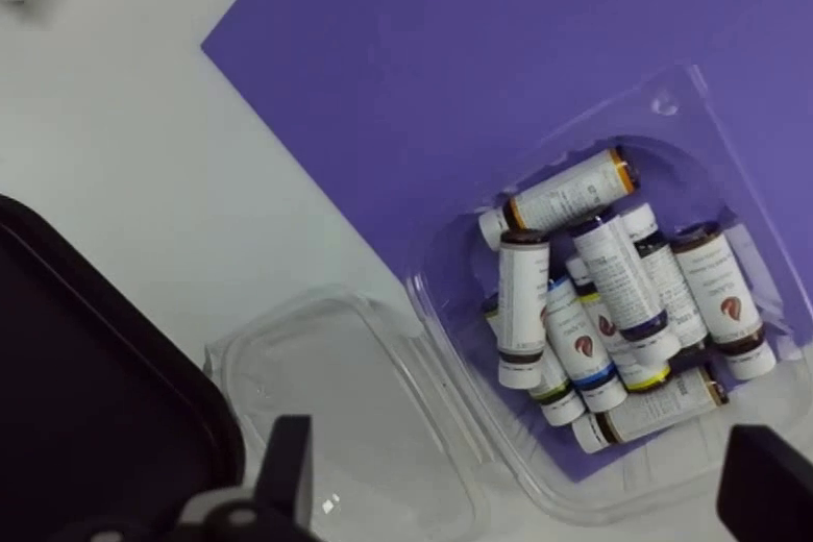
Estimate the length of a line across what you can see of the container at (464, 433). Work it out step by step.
Actual size ≈ 20.7 cm
Edges: (447, 207), (607, 522)
Size in the image = √((607 - 447)² + (522 - 207)²) = 353 px
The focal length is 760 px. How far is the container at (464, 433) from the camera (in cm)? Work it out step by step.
Depth = focal length × actual size / size in the image = 760 × 20.7 / 353 = 44.6 cm
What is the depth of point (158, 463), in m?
0.474
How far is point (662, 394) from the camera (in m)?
0.395
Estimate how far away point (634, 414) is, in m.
0.403
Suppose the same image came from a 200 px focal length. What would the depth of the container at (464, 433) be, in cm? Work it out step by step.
Depth = focal length × actual size / size in the image = 200 × 20.7 / 353 = 11.7 cm
